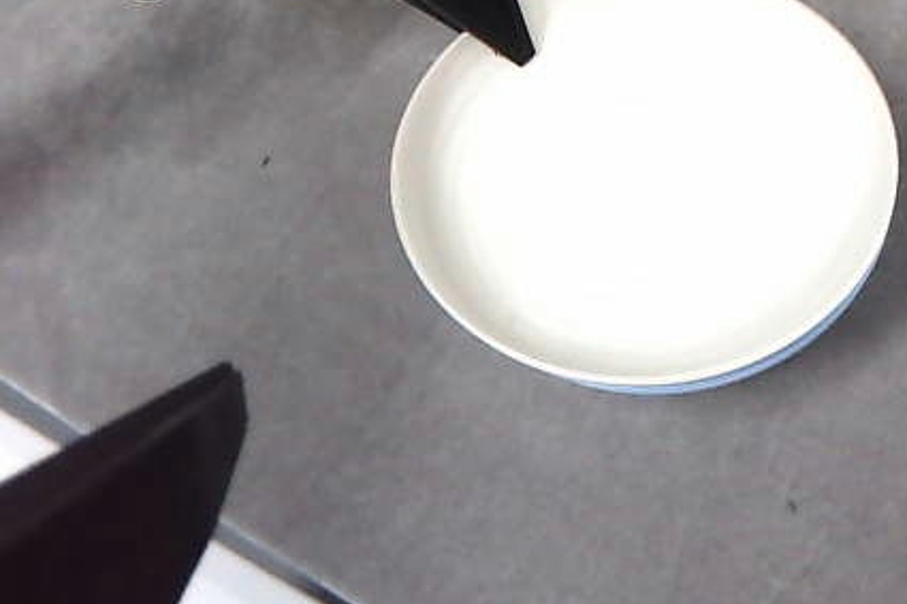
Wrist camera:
What advance is still needed to bring the fingertips level with the white plate located at [645, 176]?
1) 30 cm
2) 14 cm
3) 65 cm
1

is the white plate located at [645, 176] on the gripper's right side
1) No
2) Yes
2

